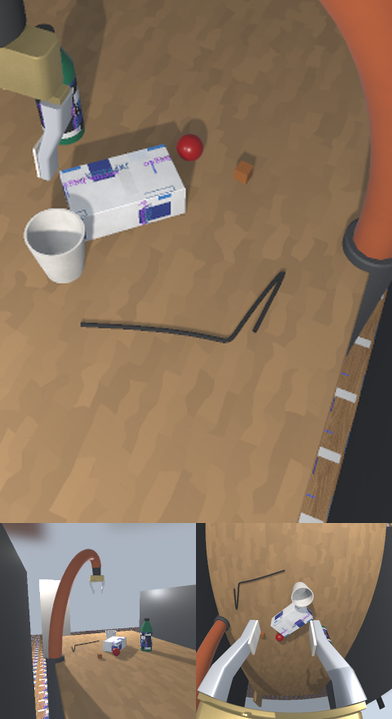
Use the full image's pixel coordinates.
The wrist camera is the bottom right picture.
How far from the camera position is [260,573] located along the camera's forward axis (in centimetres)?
40.9

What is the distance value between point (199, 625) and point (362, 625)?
3.379ft

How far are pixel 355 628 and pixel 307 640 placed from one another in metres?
0.288

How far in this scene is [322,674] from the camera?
0.953 meters

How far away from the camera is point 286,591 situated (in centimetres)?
46.4

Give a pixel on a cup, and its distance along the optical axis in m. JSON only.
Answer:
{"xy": [301, 594], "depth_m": 0.463}

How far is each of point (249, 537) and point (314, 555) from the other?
0.251m

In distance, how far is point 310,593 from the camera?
1.362ft

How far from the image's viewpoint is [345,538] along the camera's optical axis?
1.106ft

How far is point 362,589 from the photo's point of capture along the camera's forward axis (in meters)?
0.479

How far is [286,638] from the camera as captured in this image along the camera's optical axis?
2.068ft

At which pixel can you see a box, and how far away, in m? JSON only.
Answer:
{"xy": [291, 619], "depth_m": 0.480}

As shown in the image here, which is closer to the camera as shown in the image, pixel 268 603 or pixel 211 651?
pixel 211 651

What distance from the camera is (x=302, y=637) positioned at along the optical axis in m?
0.632

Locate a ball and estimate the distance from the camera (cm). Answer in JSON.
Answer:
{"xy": [279, 637], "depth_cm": 57.0}

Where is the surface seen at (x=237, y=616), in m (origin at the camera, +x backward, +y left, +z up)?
(-0.525, 0.272, 0.017)

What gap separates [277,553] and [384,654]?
73.1cm

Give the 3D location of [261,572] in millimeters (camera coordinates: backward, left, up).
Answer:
(-409, 123, 180)
